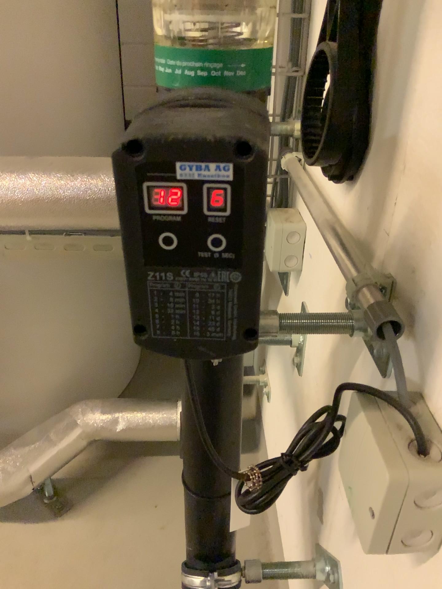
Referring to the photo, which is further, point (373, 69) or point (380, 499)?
point (373, 69)

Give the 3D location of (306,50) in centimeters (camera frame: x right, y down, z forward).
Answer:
(11, -31, 65)

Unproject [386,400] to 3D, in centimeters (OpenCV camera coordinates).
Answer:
(12, 8, 35)

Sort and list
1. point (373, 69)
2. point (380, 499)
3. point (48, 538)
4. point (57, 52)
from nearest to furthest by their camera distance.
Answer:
point (380, 499), point (373, 69), point (57, 52), point (48, 538)

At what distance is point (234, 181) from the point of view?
8.9 inches

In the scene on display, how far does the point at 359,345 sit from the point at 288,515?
0.51 metres

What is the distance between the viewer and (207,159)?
222mm

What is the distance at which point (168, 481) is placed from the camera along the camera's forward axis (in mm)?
1243

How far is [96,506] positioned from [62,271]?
0.56 m

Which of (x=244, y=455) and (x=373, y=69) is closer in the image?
(x=373, y=69)

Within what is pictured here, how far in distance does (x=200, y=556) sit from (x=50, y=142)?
84 centimetres

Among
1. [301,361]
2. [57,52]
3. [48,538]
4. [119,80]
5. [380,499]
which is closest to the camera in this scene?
[380,499]

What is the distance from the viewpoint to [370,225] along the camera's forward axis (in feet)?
1.48

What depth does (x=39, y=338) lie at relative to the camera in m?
1.19

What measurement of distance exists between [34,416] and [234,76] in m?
1.16

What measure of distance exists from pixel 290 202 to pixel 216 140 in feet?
1.79

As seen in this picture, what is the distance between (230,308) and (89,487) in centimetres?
111

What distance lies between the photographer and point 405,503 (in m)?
0.31

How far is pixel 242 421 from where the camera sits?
146 centimetres

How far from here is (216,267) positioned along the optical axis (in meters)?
0.25

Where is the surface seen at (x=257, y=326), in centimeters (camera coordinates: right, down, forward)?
(2, 2, 27)

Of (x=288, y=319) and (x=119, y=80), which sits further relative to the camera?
(x=119, y=80)

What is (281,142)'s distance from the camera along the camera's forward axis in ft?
2.32
